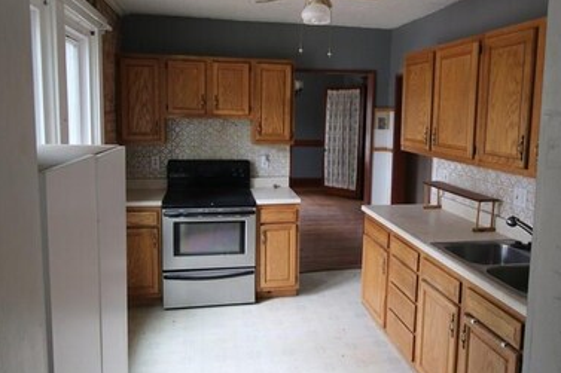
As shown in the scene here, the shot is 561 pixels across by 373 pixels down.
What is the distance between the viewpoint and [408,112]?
10.6 ft

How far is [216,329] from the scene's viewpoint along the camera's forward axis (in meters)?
3.39

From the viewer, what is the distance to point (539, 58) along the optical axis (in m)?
1.97

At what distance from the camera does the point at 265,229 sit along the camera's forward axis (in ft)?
12.4

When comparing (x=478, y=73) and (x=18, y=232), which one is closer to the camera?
(x=18, y=232)

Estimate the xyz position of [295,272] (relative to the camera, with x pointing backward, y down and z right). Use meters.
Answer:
(-3.86, 0.74, 0.14)

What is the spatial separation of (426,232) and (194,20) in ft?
9.59

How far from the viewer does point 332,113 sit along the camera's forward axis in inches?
318

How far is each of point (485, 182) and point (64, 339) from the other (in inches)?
108

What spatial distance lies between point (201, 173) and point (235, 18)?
1.51m

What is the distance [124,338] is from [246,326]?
1887 mm

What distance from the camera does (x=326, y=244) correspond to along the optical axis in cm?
526

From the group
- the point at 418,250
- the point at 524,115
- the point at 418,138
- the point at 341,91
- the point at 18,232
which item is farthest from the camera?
the point at 341,91

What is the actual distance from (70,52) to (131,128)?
0.98 meters

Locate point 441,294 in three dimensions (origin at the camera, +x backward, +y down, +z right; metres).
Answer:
(-2.38, 0.58, 0.88)

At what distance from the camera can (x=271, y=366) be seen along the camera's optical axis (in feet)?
9.48

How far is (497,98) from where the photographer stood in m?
2.25

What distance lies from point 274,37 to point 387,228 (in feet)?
7.64

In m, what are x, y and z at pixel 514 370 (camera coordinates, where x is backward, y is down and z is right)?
(-1.80, 0.75, 0.96)

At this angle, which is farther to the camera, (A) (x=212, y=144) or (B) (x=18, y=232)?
(A) (x=212, y=144)

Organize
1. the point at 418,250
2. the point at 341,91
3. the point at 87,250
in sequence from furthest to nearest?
the point at 341,91
the point at 418,250
the point at 87,250

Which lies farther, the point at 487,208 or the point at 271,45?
the point at 271,45

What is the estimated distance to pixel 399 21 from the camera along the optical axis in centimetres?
412
